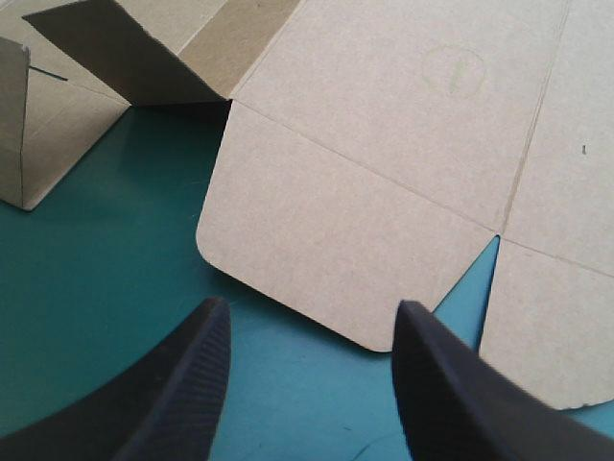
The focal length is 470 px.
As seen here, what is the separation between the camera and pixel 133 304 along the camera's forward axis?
10.23 inches

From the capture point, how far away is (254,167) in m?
0.274

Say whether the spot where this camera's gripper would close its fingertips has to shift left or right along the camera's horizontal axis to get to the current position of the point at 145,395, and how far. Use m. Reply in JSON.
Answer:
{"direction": "left", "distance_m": 0.027}

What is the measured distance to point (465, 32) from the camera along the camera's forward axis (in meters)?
0.359

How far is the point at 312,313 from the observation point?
24.4 cm

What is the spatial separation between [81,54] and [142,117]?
61 mm

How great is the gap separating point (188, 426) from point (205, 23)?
0.372m

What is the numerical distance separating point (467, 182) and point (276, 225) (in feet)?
0.400

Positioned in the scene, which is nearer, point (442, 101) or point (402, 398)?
point (402, 398)

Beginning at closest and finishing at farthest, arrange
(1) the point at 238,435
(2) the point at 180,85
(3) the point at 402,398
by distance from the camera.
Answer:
(3) the point at 402,398
(1) the point at 238,435
(2) the point at 180,85

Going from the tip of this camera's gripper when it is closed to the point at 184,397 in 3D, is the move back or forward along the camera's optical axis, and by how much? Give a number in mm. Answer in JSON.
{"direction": "back", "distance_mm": 39}

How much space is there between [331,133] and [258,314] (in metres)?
0.118

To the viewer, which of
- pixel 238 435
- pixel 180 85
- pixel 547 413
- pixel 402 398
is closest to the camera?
pixel 547 413

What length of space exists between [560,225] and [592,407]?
101 mm

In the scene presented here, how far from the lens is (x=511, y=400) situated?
77 millimetres

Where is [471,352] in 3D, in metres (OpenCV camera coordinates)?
(0.032, 0.028, 0.093)

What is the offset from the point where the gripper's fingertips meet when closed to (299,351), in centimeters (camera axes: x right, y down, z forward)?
(-0.4, 4.1, 12.1)

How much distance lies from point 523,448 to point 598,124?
0.320m

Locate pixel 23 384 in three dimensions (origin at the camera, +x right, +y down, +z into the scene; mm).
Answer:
(-141, 88, 238)

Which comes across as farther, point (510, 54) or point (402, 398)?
point (510, 54)

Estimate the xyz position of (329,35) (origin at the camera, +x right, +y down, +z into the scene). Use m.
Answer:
(0.017, -0.122, 0.335)

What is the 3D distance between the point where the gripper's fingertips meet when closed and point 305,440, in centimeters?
12.4

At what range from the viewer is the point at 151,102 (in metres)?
0.328

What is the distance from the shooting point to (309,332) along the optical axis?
0.248 metres

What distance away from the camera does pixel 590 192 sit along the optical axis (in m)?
0.292

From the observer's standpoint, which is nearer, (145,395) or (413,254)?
(145,395)

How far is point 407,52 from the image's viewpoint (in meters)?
0.338
